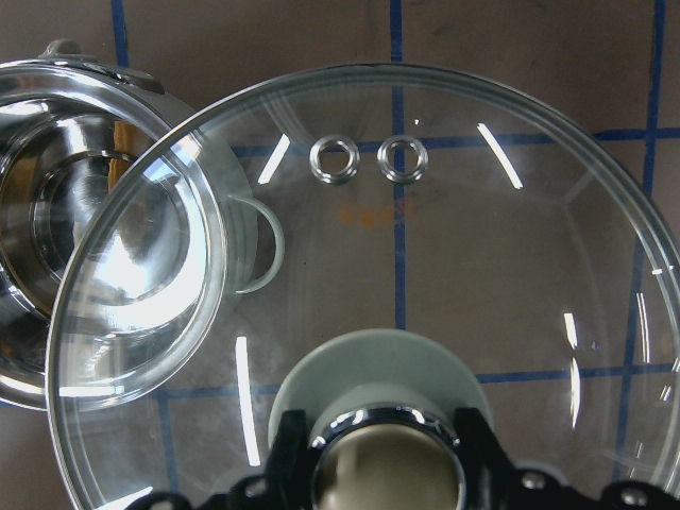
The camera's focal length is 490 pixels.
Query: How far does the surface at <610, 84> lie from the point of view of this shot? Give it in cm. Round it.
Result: The estimated depth of the surface at <610, 84> from the camera is 45 cm.
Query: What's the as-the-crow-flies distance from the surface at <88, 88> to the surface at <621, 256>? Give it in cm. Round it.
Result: The surface at <88, 88> and the surface at <621, 256> are 44 cm apart.
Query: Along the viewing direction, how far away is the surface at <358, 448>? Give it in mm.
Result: In camera coordinates, the surface at <358, 448> has a depth of 130 mm.
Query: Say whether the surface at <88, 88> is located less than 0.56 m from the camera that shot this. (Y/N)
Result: Y
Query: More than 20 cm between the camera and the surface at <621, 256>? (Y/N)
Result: Y
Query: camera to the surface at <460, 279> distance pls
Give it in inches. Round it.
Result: In camera coordinates, the surface at <460, 279> has a depth of 18 in.
